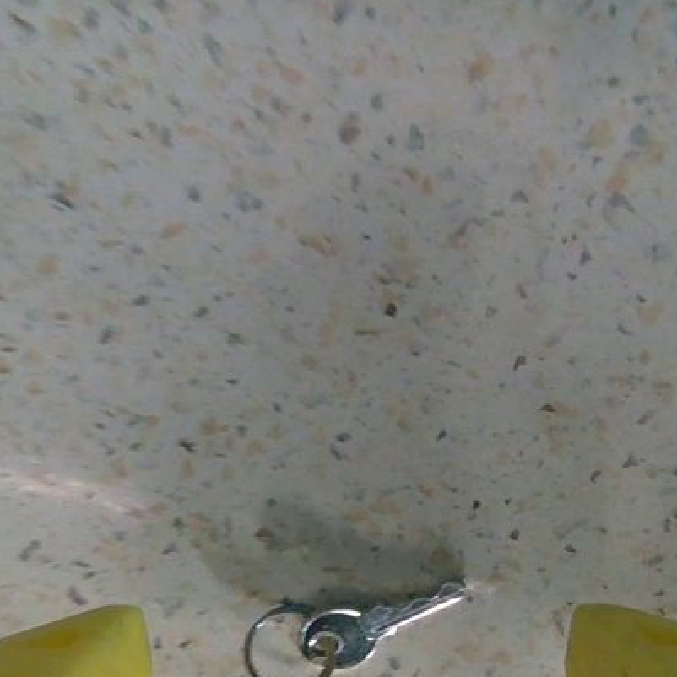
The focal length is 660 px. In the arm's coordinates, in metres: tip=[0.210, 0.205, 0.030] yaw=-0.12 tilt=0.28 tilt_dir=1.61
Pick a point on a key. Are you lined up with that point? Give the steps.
Key: at (353, 630)
Spot straight below the gripper: (361, 571)
Offset right in the image ≈ -0.002 m
Offset up in the image ≈ -0.011 m
Image right, in the arm's axes = (cos(yaw), sin(yaw)) = (cos(-0.12), sin(-0.12)) = (0.993, -0.120)
Image up, in the arm's axes = (-sin(yaw), cos(yaw)) = (0.120, 0.993)
Move = offset right × image right + offset up × image up = -0.002 × (0.993, -0.120) + (-0.011) × (0.120, 0.993) = (-0.003, -0.011) m
Target = tip + move = (0.210, 0.205) + (-0.003, -0.011) = (0.207, 0.194) m
Length of the move = √((-0.003)² + (-0.011)²) = 0.011 m
Lined up (within 0.02 m)? 0.011 < 0.02, so yes
